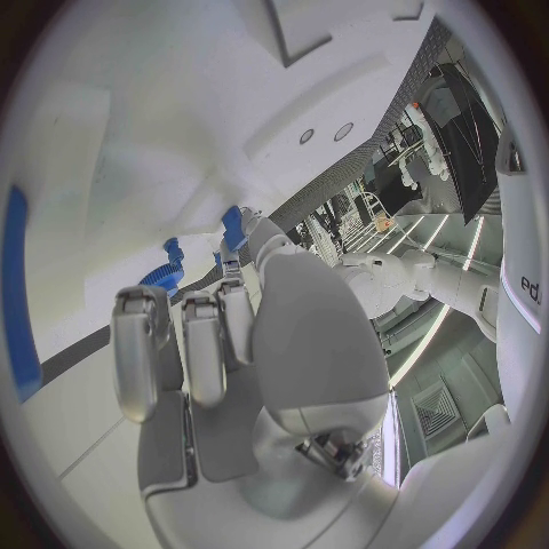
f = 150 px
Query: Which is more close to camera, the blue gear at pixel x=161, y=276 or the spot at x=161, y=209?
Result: the spot at x=161, y=209
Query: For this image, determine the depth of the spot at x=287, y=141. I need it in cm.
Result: approx. 9.5cm
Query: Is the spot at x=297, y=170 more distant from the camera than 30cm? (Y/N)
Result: N
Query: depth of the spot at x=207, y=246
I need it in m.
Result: approx. 0.188m
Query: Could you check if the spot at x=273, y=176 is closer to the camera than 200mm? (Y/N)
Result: Y
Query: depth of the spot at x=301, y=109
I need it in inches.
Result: approx. 2.8in
